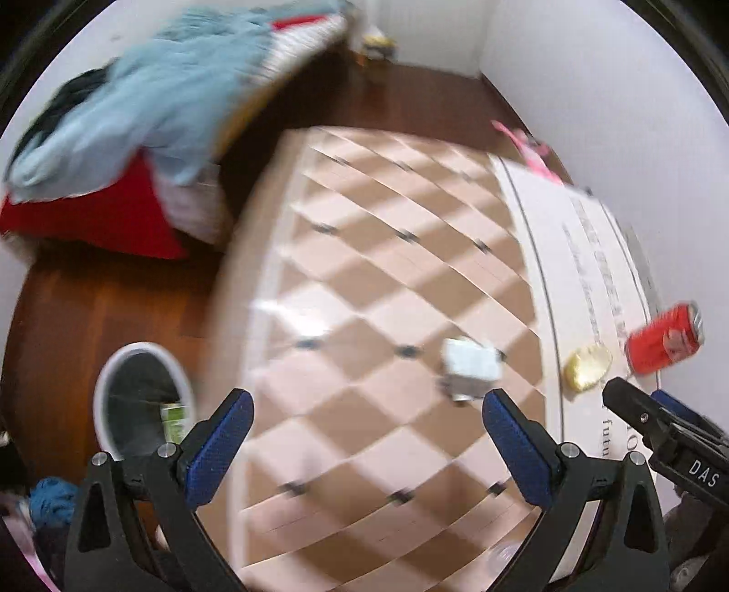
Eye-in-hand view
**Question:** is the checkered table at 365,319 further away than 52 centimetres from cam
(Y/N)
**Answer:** N.

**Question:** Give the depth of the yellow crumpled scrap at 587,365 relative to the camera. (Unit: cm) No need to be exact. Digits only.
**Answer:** 22

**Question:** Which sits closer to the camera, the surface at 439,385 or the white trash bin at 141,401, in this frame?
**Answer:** surface at 439,385

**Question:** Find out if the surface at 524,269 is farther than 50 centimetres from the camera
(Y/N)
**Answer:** N.

